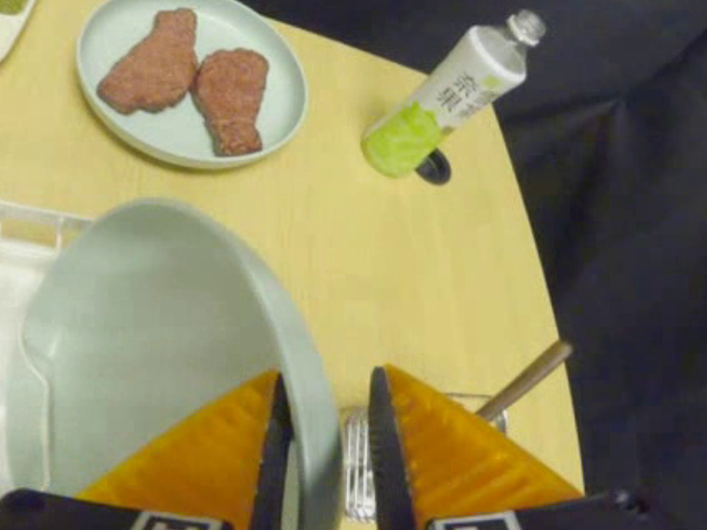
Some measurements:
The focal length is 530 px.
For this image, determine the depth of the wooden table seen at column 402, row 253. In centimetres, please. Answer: 46.1cm
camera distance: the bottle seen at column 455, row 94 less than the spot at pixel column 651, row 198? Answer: Yes
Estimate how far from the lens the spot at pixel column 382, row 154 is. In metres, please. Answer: 0.461m
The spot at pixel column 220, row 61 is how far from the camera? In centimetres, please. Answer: 41.1cm
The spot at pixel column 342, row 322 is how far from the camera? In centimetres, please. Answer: 40.4cm
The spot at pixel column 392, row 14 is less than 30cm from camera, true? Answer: No
